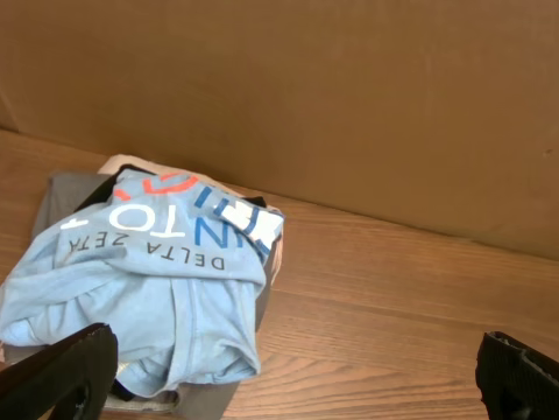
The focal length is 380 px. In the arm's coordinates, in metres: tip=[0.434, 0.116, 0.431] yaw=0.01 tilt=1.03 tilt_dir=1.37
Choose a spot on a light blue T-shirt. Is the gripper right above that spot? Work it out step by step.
Light blue T-shirt: at (143, 266)
Going straight down, the gripper lands at: (182, 415)
Offset right in the picture ≈ -0.061 m
Offset up in the picture ≈ 0.106 m
Picture right, in the arm's axes = (cos(yaw), sin(yaw)) = (cos(0.01), sin(0.01)) = (1.000, 0.010)
Picture up, in the arm's axes = (-sin(yaw), cos(yaw)) = (-0.010, 1.000)
Move = offset right × picture right + offset up × picture up = -0.061 × (1.000, 0.010) + 0.106 × (-0.010, 1.000) = (-0.062, 0.105) m
Goal = tip + move = (0.434, 0.116) + (-0.062, 0.105) = (0.372, 0.221) m
Length of the move = √((-0.062)² + 0.105²) = 0.122 m
Lined up (within 0.02 m)? 0.122 ≥ 0.02, so no
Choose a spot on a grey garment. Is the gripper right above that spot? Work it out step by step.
Grey garment: at (203, 400)
Going straight down, the gripper lands at: (182, 415)
Offset right in the picture ≈ 0.017 m
Offset up in the picture ≈ 0.013 m
Picture right, in the arm's axes = (cos(yaw), sin(yaw)) = (cos(0.01), sin(0.01)) = (1.000, 0.010)
Picture up, in the arm's axes = (-sin(yaw), cos(yaw)) = (-0.010, 1.000)
Move = offset right × picture right + offset up × picture up = 0.017 × (1.000, 0.010) + 0.013 × (-0.010, 1.000) = (0.017, 0.013) m
Goal = tip + move = (0.434, 0.116) + (0.017, 0.013) = (0.451, 0.129) m
Length of the move = √(0.017² + 0.013²) = 0.021 m
Lined up (within 0.02 m)? 0.021 ≥ 0.02, so no
